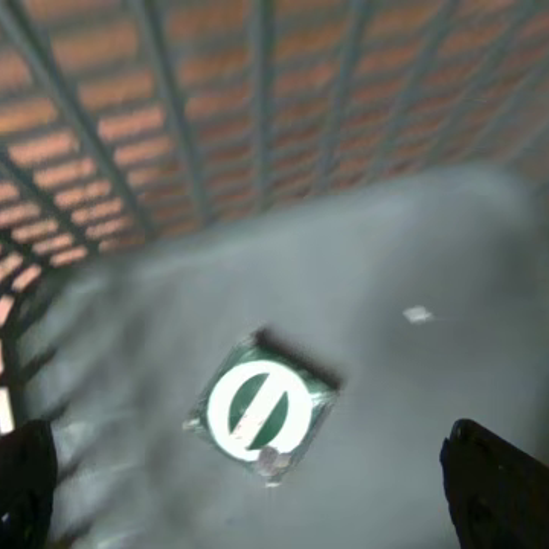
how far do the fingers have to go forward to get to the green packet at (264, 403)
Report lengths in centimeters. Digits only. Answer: 15.5
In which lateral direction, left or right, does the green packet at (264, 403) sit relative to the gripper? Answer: right
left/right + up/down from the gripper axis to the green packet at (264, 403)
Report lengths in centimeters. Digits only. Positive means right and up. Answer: 1.1, -12.1
